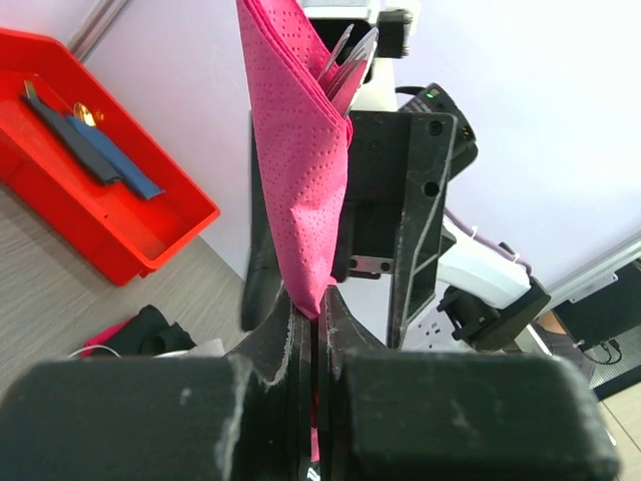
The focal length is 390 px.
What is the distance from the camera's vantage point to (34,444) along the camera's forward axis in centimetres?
2.9

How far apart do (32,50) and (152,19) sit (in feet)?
0.700

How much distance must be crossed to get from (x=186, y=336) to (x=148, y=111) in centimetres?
50.0

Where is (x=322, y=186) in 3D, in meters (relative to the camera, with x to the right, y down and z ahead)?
(0.000, -0.013, 0.095)

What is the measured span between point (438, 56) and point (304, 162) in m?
0.741

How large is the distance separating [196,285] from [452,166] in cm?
54.6

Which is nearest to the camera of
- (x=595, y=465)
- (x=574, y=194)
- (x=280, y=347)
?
(x=595, y=465)

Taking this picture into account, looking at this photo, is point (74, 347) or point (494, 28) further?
point (494, 28)

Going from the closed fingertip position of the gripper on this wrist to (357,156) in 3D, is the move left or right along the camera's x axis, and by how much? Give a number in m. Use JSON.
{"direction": "right", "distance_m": 0.023}

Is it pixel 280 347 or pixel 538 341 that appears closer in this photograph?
pixel 280 347

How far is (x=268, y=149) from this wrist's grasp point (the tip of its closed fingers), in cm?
7.1

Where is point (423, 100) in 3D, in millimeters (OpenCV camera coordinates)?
(74, -103, 284)

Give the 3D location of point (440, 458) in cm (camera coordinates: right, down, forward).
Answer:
(0.9, 1.6, 2.9)

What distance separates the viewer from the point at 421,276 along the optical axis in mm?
222

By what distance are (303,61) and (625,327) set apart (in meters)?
1.108

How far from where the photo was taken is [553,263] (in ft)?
2.737

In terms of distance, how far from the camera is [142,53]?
2.524 feet

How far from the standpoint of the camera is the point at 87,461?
2.9 cm

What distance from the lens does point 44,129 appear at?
653 mm

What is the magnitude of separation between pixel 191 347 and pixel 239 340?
0.543 ft

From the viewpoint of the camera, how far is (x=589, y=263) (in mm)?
826

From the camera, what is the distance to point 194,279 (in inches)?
28.75

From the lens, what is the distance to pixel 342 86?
0.311 feet

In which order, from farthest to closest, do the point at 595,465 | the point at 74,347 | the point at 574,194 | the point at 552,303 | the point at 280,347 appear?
the point at 552,303
the point at 574,194
the point at 74,347
the point at 280,347
the point at 595,465

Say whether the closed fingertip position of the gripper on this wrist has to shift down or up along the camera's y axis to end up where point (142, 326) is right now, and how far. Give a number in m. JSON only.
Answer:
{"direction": "down", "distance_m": 0.092}

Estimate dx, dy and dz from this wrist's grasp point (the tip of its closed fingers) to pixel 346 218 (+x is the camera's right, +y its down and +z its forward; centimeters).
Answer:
(1.8, -3.2, 8.0)

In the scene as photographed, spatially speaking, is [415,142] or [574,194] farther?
[574,194]
